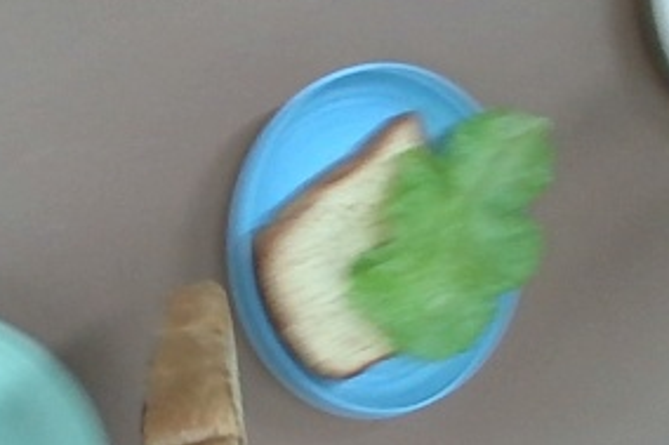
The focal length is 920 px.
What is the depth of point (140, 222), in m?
0.47
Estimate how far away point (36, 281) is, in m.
0.44
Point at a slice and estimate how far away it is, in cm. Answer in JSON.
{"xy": [307, 250], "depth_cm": 49.8}
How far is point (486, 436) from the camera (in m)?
0.60
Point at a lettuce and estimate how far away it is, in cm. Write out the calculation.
Position in the image: (462, 243)
Opposite edges: (407, 354), (510, 111)
Apparent size = √((510 - 407)² + (354 - 111)²) = 264 px
Actual size ≈ 15.6 cm
Distance from the camera = focal length × actual size / apparent size = 920 × 15.6 / 264 = 54.4 cm
